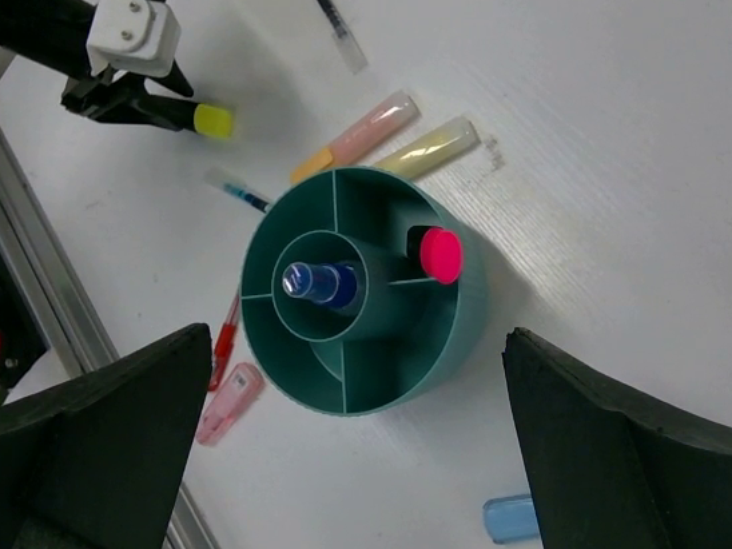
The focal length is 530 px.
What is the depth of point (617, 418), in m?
0.082
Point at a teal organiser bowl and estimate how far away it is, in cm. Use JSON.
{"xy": [345, 366], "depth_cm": 30.4}
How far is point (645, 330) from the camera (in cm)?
32.4
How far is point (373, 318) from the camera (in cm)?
29.1
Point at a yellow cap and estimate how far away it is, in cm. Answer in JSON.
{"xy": [211, 120], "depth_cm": 47.3}
